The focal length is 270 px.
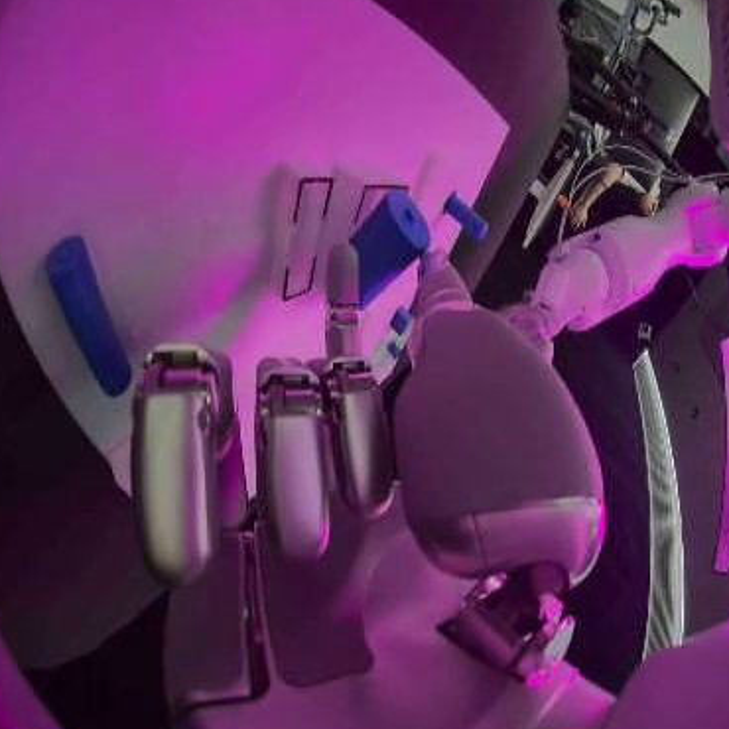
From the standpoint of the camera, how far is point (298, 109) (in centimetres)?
8.5

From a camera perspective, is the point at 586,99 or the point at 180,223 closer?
the point at 180,223

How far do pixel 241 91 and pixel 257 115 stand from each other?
10mm

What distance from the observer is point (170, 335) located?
10.5 centimetres

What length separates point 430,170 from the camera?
17.6cm

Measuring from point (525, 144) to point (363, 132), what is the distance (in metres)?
0.36

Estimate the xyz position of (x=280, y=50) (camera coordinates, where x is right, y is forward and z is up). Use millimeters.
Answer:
(-32, 64, 86)

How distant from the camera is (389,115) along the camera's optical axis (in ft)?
0.39

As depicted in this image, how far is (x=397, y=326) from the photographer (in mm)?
304

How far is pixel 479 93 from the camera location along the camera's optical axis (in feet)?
0.50

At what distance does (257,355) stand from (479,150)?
0.825 feet

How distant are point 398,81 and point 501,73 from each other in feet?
0.46

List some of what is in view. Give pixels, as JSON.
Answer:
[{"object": "blue cylinder", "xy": [85, 314]}, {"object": "upright blue block", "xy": [391, 241]}]

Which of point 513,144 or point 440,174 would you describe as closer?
point 440,174

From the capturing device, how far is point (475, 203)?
0.988 feet

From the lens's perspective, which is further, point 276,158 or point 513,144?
point 513,144

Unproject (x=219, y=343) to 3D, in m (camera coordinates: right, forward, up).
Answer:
(-0.078, 0.132, 0.007)

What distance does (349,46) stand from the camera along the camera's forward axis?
0.256 feet
